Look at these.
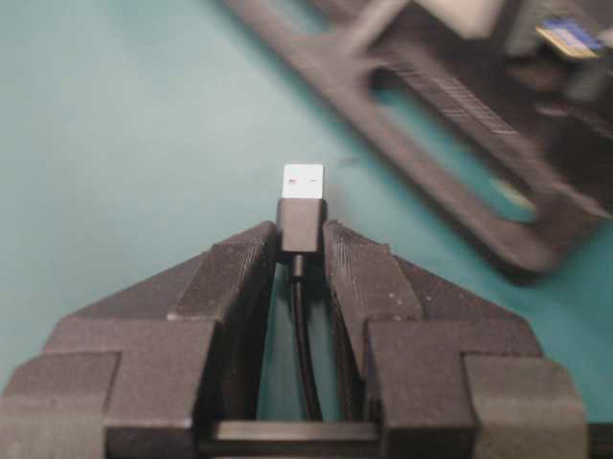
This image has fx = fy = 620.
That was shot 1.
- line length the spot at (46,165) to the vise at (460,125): 13 centimetres
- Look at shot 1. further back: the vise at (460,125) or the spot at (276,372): The vise at (460,125)
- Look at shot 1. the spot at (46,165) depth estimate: 19 centimetres
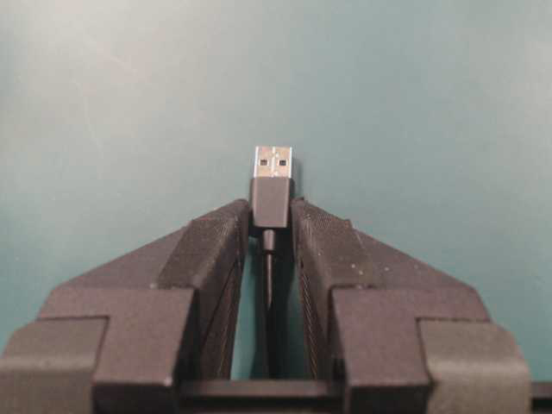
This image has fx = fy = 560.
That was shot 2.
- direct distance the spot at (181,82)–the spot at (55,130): 4 centimetres
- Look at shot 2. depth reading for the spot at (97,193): 17 centimetres
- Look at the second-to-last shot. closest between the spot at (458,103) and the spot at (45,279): The spot at (45,279)
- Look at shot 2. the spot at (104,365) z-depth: 7 centimetres
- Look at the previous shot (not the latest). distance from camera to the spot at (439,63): 20 centimetres
